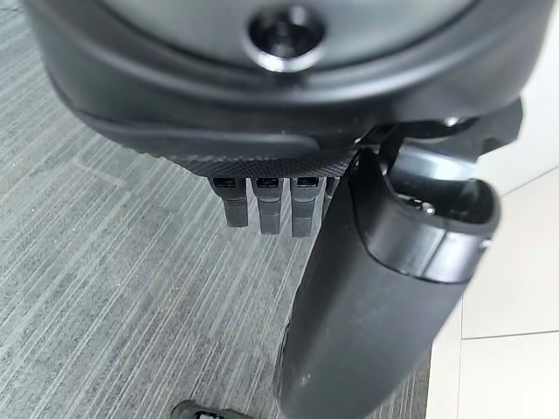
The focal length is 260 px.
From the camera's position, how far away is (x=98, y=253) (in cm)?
56.4

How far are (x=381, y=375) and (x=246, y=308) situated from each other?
580mm

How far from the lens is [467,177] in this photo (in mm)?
62

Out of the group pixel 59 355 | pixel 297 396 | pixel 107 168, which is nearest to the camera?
pixel 297 396

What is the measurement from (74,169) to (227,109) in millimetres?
741

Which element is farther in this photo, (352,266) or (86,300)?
(86,300)

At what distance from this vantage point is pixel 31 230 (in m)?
0.543

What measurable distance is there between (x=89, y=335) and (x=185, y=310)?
0.575 feet

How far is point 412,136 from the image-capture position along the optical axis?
60mm

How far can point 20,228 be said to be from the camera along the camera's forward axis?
538 mm

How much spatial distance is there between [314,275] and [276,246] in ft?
2.012

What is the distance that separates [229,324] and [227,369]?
89 millimetres

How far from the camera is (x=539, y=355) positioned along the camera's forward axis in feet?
1.663

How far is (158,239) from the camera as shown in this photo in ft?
1.995

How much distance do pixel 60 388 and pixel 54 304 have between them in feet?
0.500

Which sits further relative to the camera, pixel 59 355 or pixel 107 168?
pixel 107 168

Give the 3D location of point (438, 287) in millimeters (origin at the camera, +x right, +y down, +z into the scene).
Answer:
(31, 14, 56)

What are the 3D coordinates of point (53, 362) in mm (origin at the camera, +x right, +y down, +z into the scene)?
(-438, 264, 481)

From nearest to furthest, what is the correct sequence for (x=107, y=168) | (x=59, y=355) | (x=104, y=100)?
(x=104, y=100) → (x=59, y=355) → (x=107, y=168)

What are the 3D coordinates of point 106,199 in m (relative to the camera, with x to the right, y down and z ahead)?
(-0.422, -0.046, 0.606)

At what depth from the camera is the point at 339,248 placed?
0.066 metres

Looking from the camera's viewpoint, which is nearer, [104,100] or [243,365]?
[104,100]

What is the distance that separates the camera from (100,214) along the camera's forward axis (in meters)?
0.592
